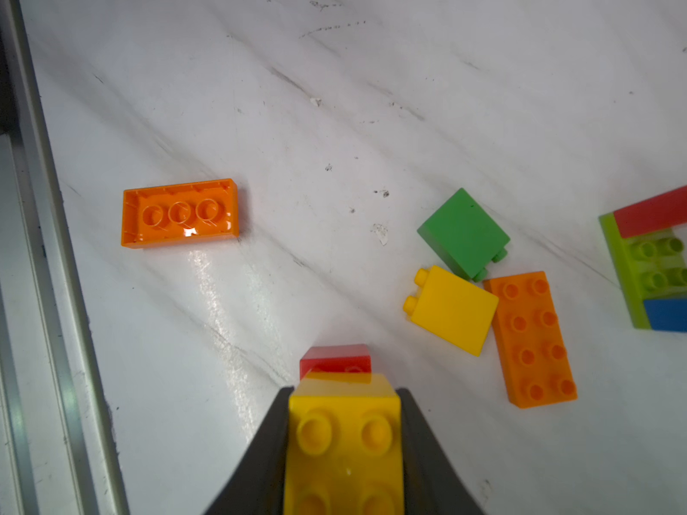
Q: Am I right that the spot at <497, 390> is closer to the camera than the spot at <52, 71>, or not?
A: Yes
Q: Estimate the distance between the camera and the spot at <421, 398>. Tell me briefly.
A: I'd estimate 6.3 in.
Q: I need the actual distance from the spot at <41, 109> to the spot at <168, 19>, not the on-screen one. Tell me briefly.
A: Around 4.1 in, point to point.
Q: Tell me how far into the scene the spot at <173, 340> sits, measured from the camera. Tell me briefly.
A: Maybe 6.6 in.
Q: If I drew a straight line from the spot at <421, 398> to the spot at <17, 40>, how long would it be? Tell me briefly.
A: About 13.8 in apart.
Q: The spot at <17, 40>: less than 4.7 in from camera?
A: No
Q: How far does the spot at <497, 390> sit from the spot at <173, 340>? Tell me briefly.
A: It's about 7.2 in.
